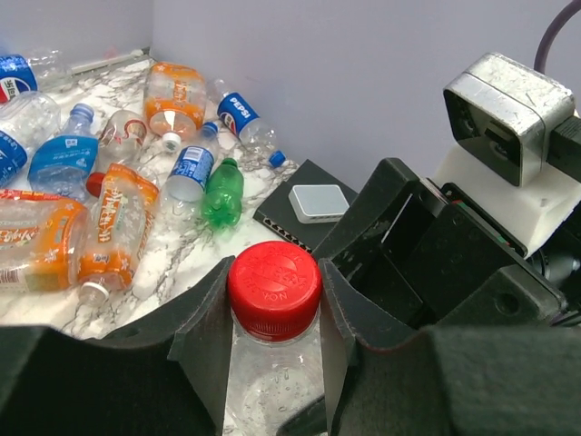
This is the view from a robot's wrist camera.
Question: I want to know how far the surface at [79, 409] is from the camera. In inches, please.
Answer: 1.8 in

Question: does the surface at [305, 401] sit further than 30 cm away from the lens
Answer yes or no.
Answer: no

